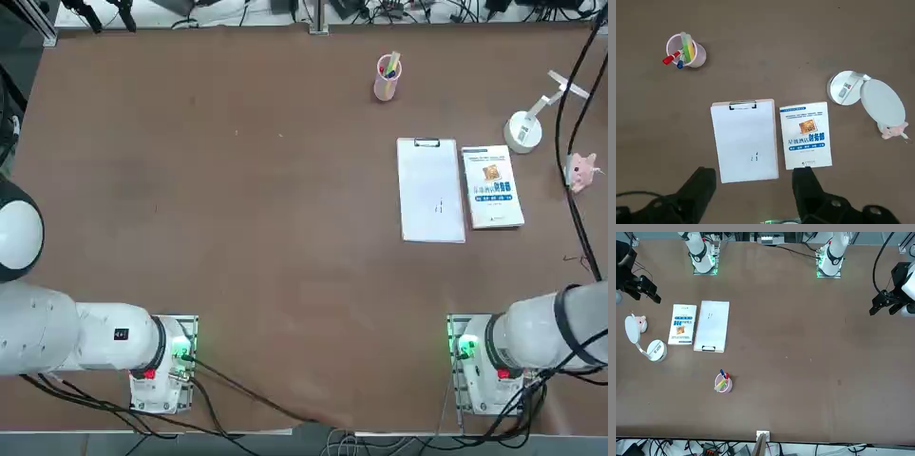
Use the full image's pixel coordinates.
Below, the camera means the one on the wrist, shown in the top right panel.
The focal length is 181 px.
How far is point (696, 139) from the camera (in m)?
0.66
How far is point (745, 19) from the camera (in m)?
0.60
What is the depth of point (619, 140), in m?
0.66
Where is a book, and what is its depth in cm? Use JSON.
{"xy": [806, 135], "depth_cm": 65.4}
